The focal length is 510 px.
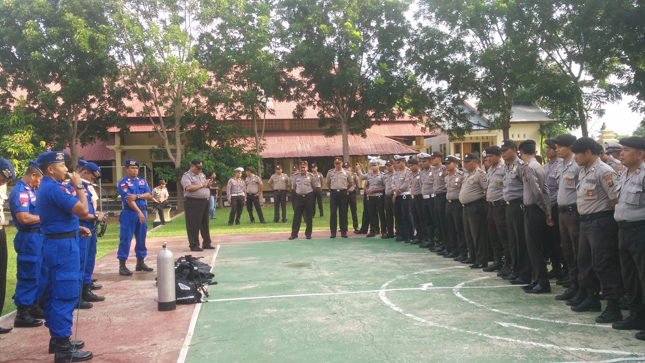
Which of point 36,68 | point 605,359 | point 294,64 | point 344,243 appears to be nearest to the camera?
point 605,359

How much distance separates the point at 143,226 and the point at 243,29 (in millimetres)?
19396

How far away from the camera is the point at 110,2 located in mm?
22863

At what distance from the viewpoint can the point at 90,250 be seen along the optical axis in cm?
736

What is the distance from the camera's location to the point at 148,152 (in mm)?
29655

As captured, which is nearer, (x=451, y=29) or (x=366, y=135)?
(x=451, y=29)

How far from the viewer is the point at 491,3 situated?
22866 mm

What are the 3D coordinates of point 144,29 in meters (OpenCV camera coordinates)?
(-8.40, -7.17, 23.94)

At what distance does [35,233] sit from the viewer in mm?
6003

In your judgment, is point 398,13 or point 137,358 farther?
point 398,13

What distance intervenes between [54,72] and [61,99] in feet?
7.31

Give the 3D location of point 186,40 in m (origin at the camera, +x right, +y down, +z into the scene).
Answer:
(-6.32, -6.55, 23.68)

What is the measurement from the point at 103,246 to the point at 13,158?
7.30 meters

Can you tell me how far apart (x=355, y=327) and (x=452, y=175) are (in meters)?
5.11

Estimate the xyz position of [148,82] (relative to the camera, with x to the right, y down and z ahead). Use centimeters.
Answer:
(-831, -475, 2431)

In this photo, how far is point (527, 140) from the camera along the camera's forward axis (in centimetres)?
711

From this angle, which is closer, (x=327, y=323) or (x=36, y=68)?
(x=327, y=323)

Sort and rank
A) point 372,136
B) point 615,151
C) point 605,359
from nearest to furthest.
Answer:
point 605,359
point 615,151
point 372,136

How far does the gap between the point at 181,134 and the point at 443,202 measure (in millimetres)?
19601

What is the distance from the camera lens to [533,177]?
6758mm

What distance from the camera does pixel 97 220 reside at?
7.03m

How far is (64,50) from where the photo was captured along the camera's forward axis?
902 inches

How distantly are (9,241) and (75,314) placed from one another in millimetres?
11037
